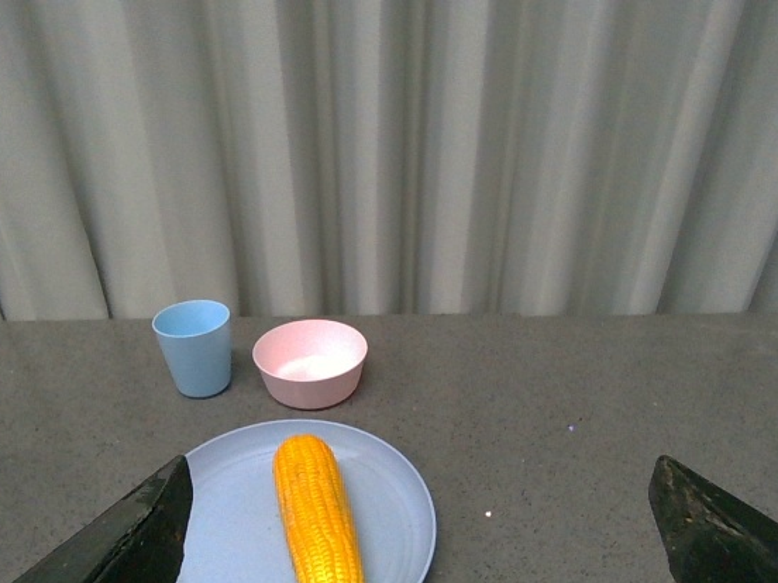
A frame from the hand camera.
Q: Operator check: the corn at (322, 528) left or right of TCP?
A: Left.
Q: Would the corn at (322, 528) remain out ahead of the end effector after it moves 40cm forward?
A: No.
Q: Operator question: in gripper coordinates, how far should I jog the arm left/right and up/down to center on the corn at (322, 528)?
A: Left 3.6cm and down 22.5cm.
